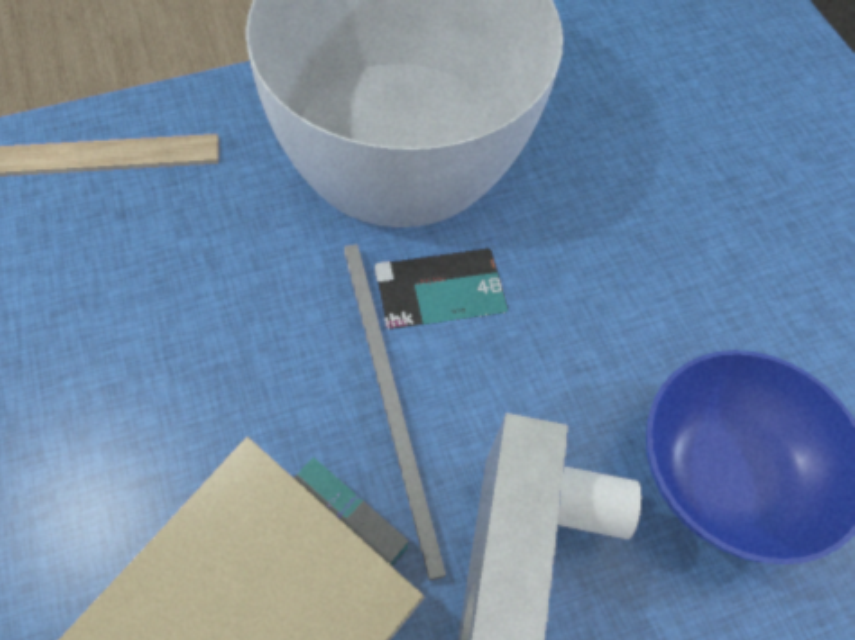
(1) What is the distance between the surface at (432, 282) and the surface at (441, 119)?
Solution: ~14.5 cm.
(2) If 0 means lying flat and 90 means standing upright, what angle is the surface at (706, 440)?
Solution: ~1°.
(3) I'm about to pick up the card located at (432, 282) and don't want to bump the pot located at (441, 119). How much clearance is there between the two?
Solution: ~2.5 cm.
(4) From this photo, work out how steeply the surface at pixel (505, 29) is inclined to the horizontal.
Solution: ~80°.
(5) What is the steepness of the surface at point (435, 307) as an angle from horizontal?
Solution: ~0°.
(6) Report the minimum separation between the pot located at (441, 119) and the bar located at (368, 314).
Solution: ~2.1 cm.
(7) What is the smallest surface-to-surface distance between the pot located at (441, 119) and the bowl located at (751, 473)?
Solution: ~17.2 cm.
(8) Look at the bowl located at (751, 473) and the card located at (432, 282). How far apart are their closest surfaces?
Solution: ~11.7 cm.
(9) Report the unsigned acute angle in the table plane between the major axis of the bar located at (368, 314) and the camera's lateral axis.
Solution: ~75°.
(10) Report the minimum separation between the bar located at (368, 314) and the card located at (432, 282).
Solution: ~0.6 cm.
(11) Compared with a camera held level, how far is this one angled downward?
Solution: ~61°.
